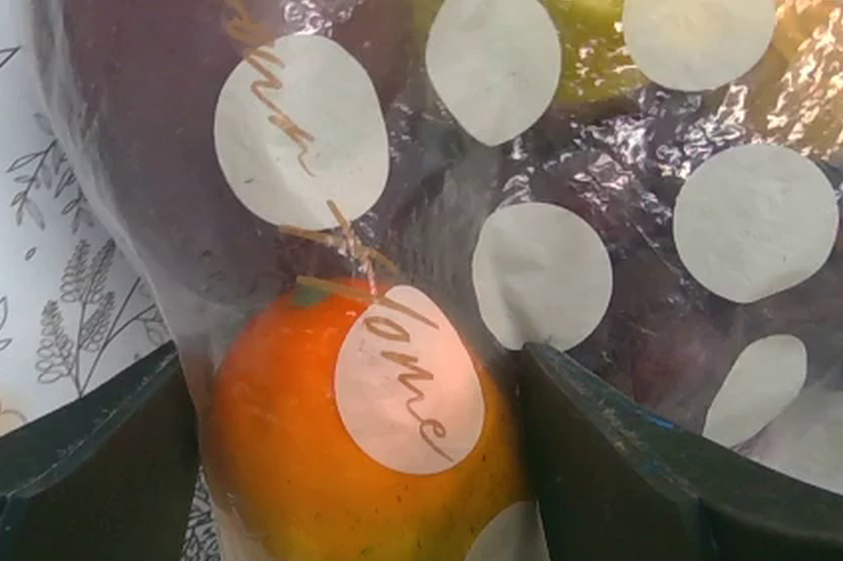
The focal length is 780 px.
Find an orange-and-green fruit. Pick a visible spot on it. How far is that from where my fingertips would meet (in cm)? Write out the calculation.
Where the fingertips would meet: pixel (363, 356), depth ≈ 14.9 cm
Orange-and-green fruit: pixel (352, 544), depth ≈ 11.3 cm
Forward = object depth - fingertip depth = 11.3 - 14.9 = -3.6 cm
Right of the fingertips ≈ -0.1 cm
Down from the fingertips ≈ 2.3 cm
Straight-line distance = √(forward² + right² + down²) = √((-3.6)² + (-0.1)² + 2.3²) = 4.3 cm
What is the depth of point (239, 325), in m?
0.122
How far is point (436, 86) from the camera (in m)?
0.132
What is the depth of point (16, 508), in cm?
7.0
